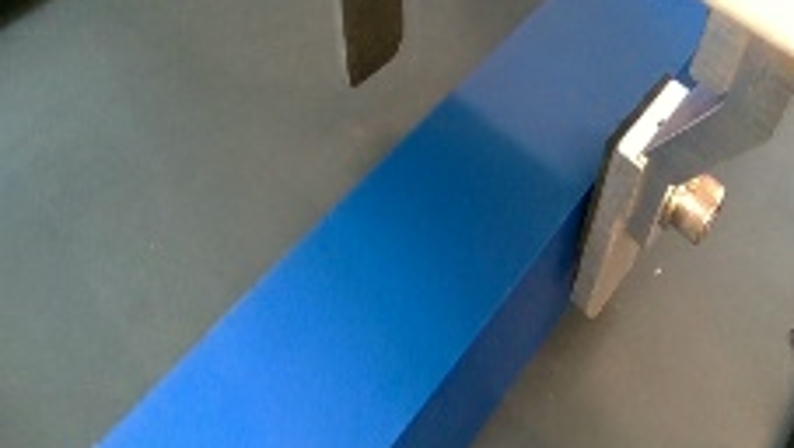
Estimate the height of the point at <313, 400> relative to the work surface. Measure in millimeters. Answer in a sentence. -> Its height is 41 millimeters.
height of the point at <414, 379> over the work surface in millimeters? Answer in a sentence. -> Its height is 39 millimeters.
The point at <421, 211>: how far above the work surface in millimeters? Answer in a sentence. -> It's 27 millimeters up.
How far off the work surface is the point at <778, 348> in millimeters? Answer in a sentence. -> It's 0 millimeters up.
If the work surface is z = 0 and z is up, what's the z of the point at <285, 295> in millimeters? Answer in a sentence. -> It's 41 millimeters up.
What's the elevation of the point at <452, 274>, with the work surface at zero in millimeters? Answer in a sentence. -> It's 37 millimeters up.
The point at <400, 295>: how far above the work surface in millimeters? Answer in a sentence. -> Its height is 37 millimeters.
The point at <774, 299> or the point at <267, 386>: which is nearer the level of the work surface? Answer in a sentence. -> It's the point at <774, 299>.
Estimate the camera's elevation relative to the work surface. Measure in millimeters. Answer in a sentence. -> It's 122 millimeters up.
